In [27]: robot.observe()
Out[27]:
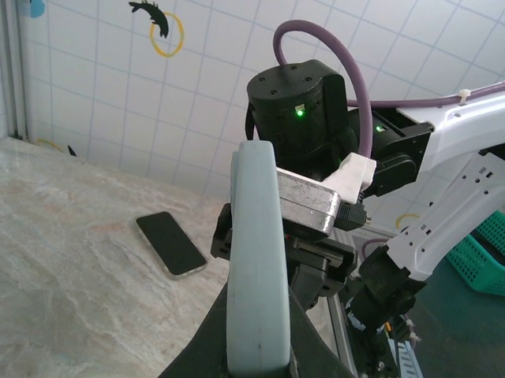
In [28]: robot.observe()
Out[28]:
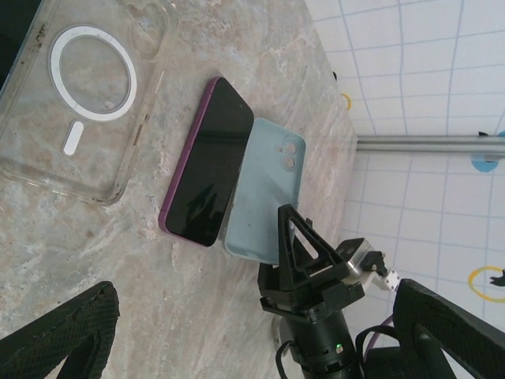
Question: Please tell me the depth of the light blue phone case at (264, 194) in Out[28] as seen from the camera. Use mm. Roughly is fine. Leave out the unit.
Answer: 329

